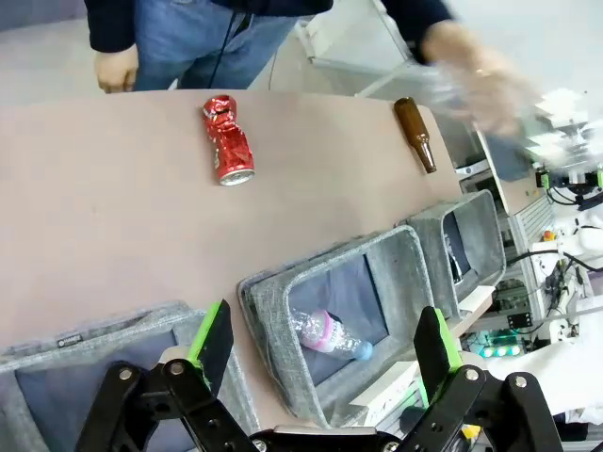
Q: Between the surface at (88, 268) and the surface at (209, 178), which is further from where the shot was taken?
[a] the surface at (88, 268)
[b] the surface at (209, 178)
A: b
Q: Between the surface at (243, 314) and the surface at (76, 175), which is further from where the shot was taken?
[a] the surface at (243, 314)
[b] the surface at (76, 175)
A: a
Q: Between the surface at (218, 366) and the surface at (116, 310), which is further from where the shot was taken?
[a] the surface at (116, 310)
[b] the surface at (218, 366)
A: a
Q: Estimate how far from the lens the surface at (47, 254) is.
[a] 204 mm
[b] 328 mm
A: b
